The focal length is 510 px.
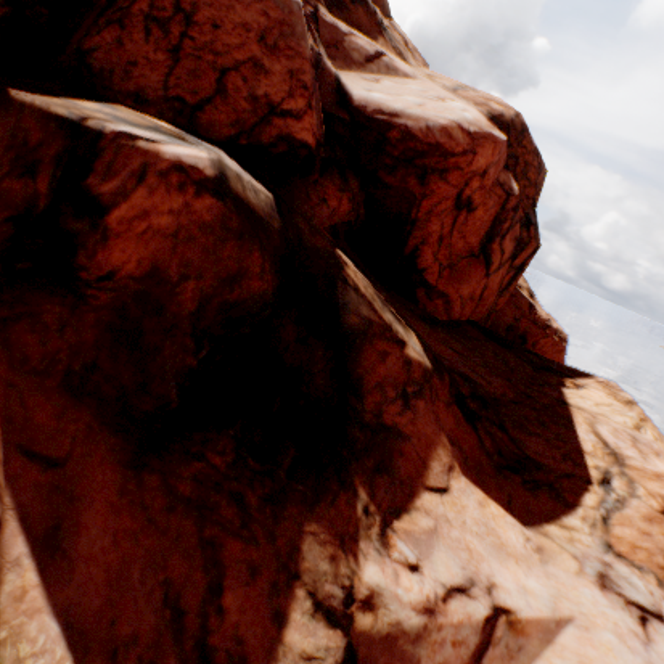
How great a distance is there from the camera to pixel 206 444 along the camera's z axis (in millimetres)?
7254

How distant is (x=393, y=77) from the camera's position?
16032 mm

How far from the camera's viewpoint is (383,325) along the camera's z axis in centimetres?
1006

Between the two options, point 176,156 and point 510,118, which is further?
point 510,118

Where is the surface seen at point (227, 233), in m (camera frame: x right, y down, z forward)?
(-1.52, -1.45, 7.47)

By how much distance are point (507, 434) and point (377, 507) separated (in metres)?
4.92

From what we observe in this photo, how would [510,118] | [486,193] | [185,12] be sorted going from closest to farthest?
1. [185,12]
2. [486,193]
3. [510,118]

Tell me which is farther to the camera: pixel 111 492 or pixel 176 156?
pixel 176 156

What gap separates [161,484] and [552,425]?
9.96m

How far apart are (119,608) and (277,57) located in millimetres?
10108

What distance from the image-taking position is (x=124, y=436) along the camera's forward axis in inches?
266

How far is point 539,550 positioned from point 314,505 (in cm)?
472

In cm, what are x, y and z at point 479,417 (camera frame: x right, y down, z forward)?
(334, 188, 1165)

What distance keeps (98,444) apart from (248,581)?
2.51 meters

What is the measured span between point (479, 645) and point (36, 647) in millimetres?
5933

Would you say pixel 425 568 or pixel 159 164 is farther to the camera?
pixel 425 568

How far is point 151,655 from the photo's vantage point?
17.5 ft

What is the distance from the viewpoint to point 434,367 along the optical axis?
11.1 meters

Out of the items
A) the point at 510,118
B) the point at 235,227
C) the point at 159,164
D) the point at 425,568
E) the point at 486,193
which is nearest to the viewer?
the point at 159,164

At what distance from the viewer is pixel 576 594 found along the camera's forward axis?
355 inches

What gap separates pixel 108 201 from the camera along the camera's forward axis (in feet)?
21.9

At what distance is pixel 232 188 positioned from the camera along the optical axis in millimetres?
7602

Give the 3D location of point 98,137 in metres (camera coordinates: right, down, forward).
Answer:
(-3.00, -2.52, 6.54)
